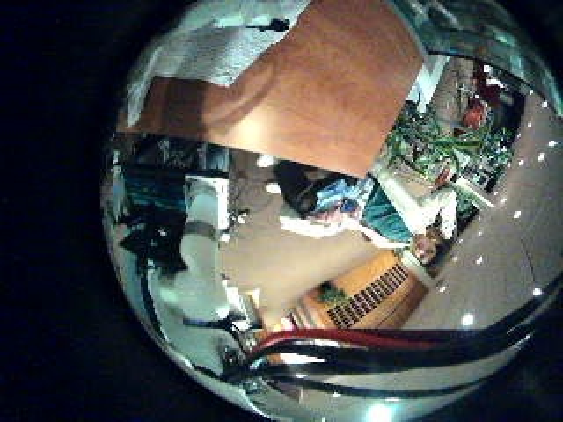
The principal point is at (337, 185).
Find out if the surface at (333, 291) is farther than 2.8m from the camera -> Yes.
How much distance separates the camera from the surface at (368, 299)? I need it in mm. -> 3657mm.
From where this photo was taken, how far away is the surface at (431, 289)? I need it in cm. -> 369.4cm.
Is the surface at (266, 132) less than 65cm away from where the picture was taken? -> Yes.
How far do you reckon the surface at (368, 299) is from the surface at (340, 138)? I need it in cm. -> 540.1cm.
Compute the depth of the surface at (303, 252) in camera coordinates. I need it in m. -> 2.139m.
